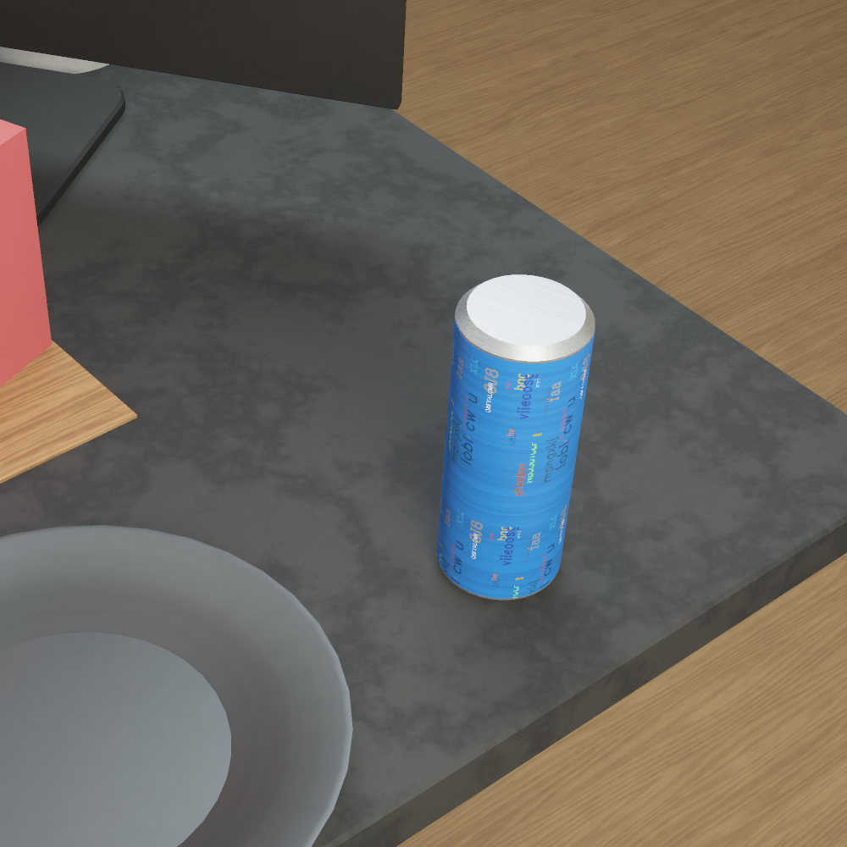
viewer distance to the can @ (x=512, y=434)	620 millimeters
the surface at (x=140, y=643) to the can @ (x=512, y=434) dist	171 millimeters
the surface at (x=71, y=822) distance from lens	584 millimeters
the surface at (x=71, y=822) → the surface at (x=222, y=2) length	436 millimeters
camera range to the surface at (x=673, y=669)	1593 millimeters
